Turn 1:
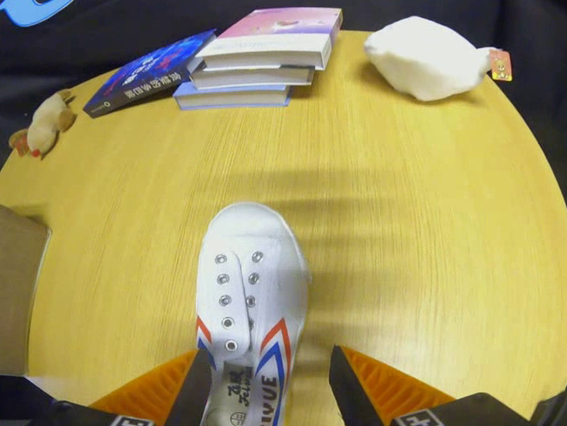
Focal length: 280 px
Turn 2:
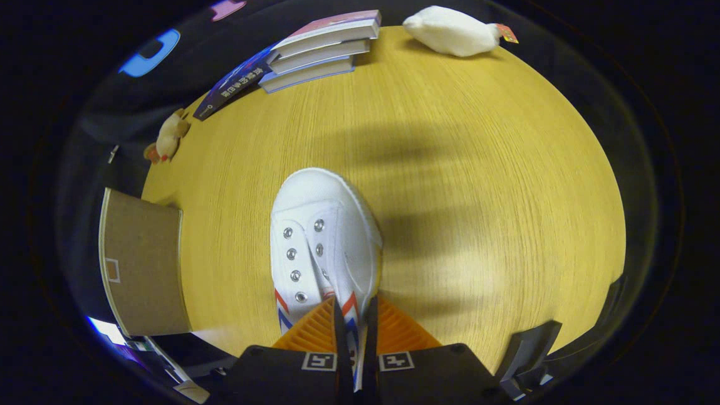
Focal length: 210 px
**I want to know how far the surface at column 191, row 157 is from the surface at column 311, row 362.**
~47.7cm

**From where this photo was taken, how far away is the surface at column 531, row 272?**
~12.0cm

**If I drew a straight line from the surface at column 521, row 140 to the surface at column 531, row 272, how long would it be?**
~15.0cm

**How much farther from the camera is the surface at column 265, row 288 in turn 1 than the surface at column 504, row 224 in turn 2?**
4.3cm

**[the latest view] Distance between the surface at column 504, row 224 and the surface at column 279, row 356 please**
~18.5cm

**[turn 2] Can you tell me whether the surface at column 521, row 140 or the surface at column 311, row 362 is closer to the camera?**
The surface at column 311, row 362

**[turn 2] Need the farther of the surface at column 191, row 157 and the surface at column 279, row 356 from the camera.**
The surface at column 191, row 157

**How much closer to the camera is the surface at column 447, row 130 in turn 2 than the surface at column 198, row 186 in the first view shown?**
11.7cm

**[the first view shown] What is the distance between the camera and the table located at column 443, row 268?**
~21.1cm

